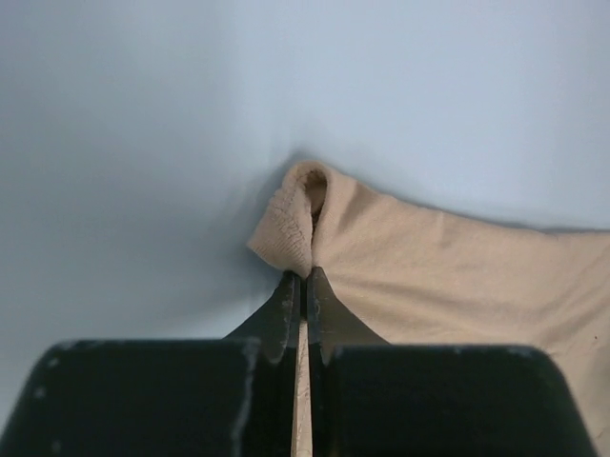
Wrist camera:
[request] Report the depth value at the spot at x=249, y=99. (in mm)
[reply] 128
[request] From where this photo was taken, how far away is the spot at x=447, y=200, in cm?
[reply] 18.9
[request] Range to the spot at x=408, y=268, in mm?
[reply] 178
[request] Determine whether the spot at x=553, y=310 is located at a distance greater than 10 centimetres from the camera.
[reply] yes
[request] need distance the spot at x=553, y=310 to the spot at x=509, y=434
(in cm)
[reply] 28.2
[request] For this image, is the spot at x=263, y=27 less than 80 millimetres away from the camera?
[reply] no
